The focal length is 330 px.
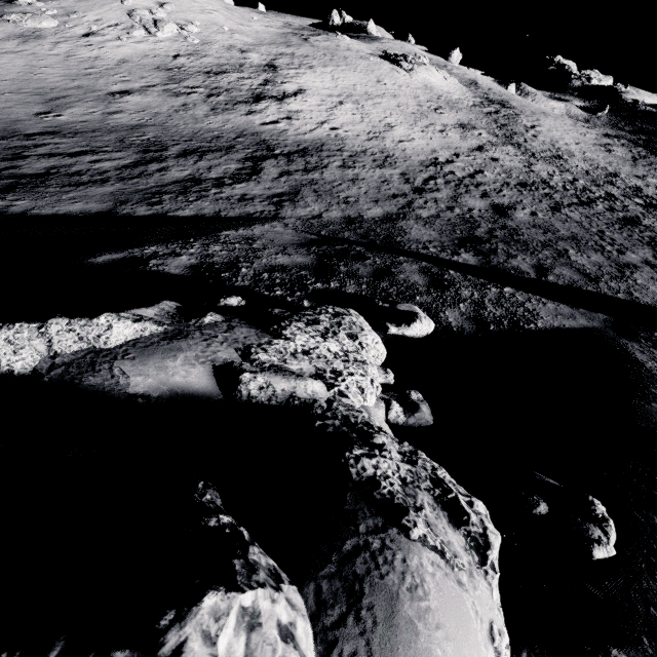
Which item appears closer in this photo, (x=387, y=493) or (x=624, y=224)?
(x=387, y=493)

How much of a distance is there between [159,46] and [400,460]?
3144cm

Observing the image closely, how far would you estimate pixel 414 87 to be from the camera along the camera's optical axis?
30.5 metres

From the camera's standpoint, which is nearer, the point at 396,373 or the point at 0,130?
the point at 396,373

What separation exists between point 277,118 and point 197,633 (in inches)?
837

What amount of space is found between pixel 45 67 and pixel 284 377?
26053 mm

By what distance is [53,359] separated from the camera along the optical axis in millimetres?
1987

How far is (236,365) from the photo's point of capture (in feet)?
7.11

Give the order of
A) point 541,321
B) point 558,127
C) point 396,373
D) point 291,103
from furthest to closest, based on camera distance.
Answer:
point 558,127 > point 291,103 > point 541,321 > point 396,373

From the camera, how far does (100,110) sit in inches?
591

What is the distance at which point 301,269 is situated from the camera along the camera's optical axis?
224 inches

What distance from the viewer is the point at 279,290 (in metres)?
4.78

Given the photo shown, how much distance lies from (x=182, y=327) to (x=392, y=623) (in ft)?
6.97

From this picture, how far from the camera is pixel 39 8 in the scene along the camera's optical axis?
22.6m

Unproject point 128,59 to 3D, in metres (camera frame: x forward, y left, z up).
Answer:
(20.58, 12.51, 16.88)

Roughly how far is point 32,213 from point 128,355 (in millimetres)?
8114

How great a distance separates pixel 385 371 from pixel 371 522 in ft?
6.23

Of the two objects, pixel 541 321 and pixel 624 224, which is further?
pixel 624 224

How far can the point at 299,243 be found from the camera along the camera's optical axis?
23.1 feet

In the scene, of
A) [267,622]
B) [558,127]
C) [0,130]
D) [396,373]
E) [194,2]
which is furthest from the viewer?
[558,127]

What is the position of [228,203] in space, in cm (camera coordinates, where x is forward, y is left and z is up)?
(939, 286, 357)

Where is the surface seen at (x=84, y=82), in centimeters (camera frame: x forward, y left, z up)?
(1709, 1269, 1279)

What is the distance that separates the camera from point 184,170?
1131cm
